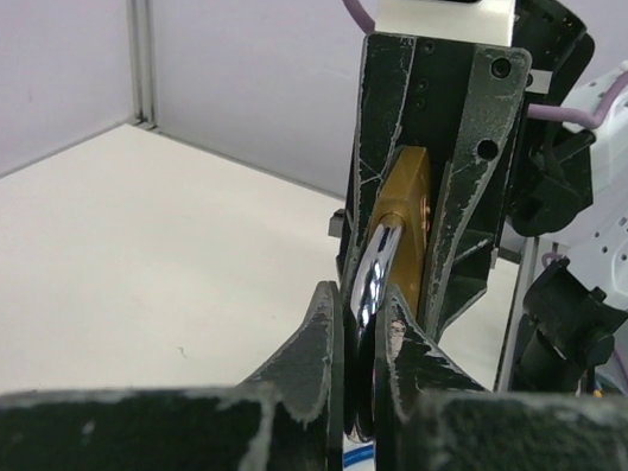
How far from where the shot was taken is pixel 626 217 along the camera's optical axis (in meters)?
0.430

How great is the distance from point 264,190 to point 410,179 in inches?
25.56

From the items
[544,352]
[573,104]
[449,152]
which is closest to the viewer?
[449,152]

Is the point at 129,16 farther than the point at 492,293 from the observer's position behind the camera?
Yes

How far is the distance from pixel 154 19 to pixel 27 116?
0.263 metres

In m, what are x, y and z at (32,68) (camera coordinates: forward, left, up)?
(0.763, 0.394, 0.237)

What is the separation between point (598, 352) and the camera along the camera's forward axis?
1.499 feet

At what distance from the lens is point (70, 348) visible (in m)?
0.528

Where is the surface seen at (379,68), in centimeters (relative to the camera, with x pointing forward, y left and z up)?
(19.6, -2.6, 6.5)

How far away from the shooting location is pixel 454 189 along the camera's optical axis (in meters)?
0.177

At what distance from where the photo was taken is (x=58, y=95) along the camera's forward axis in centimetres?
82.2

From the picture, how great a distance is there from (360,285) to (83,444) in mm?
98

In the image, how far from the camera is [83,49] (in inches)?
32.75

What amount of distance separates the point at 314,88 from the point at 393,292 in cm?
74.0

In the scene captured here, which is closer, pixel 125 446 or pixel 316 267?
pixel 125 446

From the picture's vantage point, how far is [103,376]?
0.506 m

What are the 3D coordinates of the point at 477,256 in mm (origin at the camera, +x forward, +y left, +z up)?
(204, -67, -9)

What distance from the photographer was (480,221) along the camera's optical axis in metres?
0.198

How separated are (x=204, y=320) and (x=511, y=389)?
33.8 cm

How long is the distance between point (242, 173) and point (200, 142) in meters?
0.192

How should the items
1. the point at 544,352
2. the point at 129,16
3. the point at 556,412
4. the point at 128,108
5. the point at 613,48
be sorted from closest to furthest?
the point at 556,412 → the point at 544,352 → the point at 613,48 → the point at 129,16 → the point at 128,108

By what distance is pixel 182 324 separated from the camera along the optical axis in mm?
566

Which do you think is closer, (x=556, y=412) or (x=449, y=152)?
(x=556, y=412)
